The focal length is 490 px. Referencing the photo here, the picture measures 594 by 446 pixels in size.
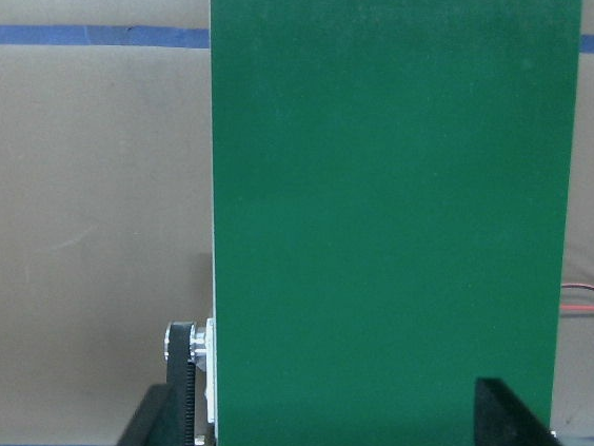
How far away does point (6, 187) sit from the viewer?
0.873 ft

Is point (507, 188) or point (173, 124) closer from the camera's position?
point (507, 188)

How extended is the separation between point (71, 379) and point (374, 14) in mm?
254

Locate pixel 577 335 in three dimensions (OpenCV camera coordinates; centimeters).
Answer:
(16.7, 6.7, 29.6)

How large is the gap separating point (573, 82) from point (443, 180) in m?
0.065

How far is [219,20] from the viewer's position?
0.192 meters

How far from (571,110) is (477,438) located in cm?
13.7

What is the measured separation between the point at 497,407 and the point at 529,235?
10.1cm

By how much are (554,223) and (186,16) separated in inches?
8.14

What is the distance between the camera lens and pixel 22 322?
0.277m

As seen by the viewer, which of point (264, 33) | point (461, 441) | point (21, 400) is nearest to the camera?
point (264, 33)

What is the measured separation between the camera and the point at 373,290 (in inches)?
8.33

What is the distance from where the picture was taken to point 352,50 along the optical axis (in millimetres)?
197

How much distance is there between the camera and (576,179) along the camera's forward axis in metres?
0.283

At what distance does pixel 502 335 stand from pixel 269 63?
6.03 inches

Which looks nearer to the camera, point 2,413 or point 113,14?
point 113,14

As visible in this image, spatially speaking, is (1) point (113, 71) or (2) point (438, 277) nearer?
(2) point (438, 277)

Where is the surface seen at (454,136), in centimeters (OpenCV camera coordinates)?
(6.5, -3.6, 20.4)

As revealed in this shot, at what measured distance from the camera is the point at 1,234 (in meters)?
0.269

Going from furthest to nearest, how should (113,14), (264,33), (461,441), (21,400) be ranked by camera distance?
(21,400), (113,14), (461,441), (264,33)

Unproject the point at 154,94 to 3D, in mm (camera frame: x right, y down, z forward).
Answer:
(-78, -70, 264)

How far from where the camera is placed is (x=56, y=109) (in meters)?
0.262

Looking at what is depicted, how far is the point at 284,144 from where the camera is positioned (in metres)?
0.201
